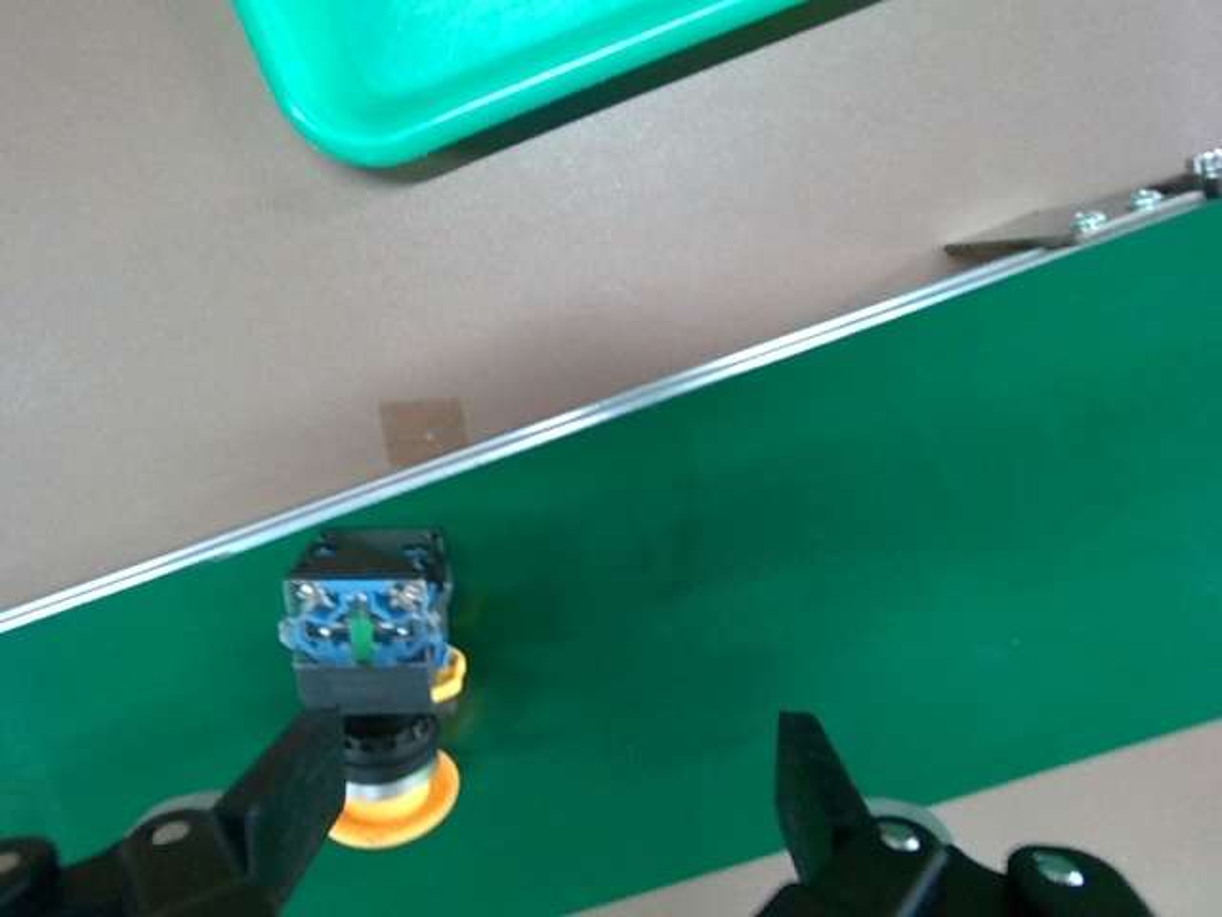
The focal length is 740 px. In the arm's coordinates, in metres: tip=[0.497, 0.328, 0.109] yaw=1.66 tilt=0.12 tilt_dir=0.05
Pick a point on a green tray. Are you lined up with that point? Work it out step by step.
Green tray: at (384, 81)
Spot straight below the gripper: (576, 639)
Gap right in the image ~ -0.059 m
Gap up in the image ~ 0.159 m
Image right, in the arm's axes = (cos(yaw), sin(yaw)) = (cos(1.66), sin(1.66)) = (-0.089, 0.996)
Image up, in the arm's axes = (-sin(yaw), cos(yaw)) = (-0.996, -0.089)
Move = gap right * image right + gap up * image up = -0.059 * (-0.089, 0.996) + 0.159 * (-0.996, -0.089) = (-0.153, -0.073) m
Goal = tip + move = (0.497, 0.328) + (-0.153, -0.073) = (0.344, 0.255) m
Length of the move = sqrt((-0.153)**2 + (-0.073)**2) = 0.170 m
Lined up (within 0.02 m)? 0.170 >= 0.02, so no
